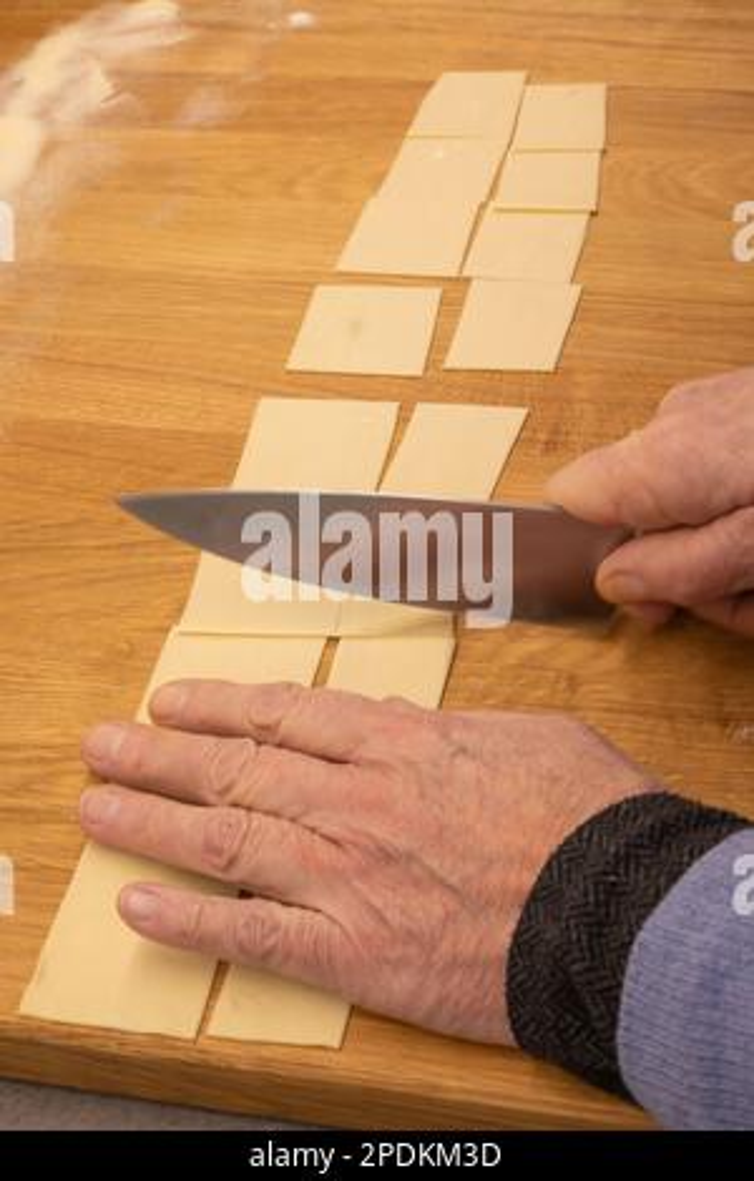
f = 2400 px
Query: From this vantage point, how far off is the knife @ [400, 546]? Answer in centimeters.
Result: 82.6
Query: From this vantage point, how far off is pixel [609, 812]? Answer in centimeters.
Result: 73.1
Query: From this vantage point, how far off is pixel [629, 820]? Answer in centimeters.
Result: 72.6
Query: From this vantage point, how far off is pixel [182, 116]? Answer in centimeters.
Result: 109.6
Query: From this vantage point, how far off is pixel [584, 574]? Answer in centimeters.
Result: 82.9
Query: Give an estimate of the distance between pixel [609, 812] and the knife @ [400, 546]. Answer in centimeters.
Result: 14.1
